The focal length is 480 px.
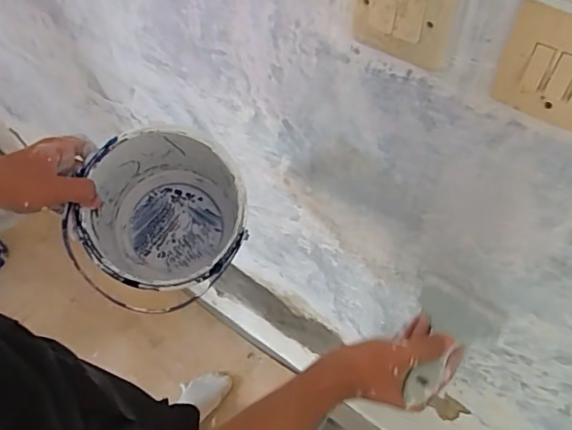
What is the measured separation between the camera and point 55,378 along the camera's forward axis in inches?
17.27

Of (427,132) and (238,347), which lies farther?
(238,347)

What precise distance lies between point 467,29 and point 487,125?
0.276 ft

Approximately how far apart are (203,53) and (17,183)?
0.267m

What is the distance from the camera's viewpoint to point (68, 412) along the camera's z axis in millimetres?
423

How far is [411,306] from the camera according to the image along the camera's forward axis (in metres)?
0.683

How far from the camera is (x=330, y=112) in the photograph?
0.502 metres

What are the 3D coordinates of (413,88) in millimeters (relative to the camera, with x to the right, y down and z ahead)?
(107, -106, 407)

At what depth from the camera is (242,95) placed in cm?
58.1

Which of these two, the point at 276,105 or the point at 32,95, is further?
the point at 32,95

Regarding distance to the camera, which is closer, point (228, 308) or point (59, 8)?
point (59, 8)

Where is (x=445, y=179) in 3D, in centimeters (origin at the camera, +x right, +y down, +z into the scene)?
(15.1, -3.4, 45.9)

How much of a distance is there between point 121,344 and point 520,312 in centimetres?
131.5

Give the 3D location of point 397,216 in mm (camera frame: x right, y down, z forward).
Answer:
(127, 1, 551)

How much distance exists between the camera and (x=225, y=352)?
1533mm

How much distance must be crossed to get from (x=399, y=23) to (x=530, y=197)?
0.601 ft

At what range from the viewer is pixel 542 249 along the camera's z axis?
1.454 feet

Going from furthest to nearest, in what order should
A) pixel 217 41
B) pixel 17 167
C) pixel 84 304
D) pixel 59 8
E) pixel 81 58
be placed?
pixel 84 304 > pixel 81 58 > pixel 59 8 > pixel 217 41 > pixel 17 167

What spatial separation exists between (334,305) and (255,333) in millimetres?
614

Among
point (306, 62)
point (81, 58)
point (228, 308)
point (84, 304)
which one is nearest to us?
point (306, 62)

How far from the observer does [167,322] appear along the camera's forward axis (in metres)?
1.593

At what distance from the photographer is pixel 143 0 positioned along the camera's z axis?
1.892 ft

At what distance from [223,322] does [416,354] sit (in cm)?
117.9
